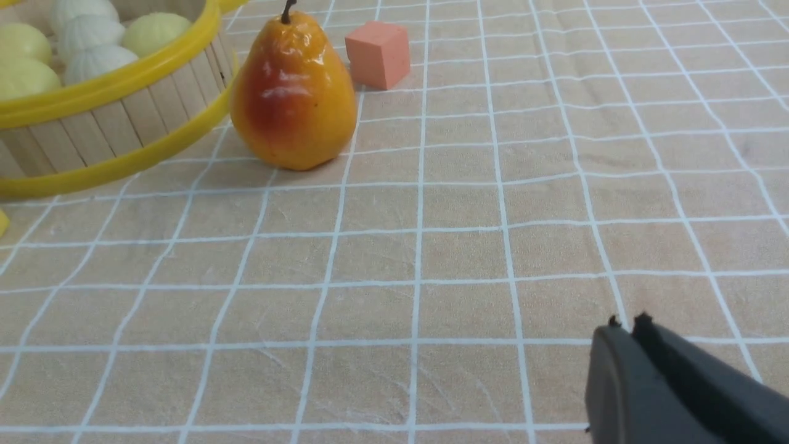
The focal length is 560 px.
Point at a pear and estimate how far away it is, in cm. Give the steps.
Pixel: (294, 93)
Endpoints: (254, 40), (330, 160)
Apparent size = sqrt((330 - 254)**2 + (160 - 40)**2) = 142 px
Actual size ~ 8.5 cm
Depth = focal length * actual size / apparent size = 560 * 8.5 / 142 = 33.5 cm
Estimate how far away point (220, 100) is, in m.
0.422
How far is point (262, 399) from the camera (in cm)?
25.2
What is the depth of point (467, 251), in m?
0.300
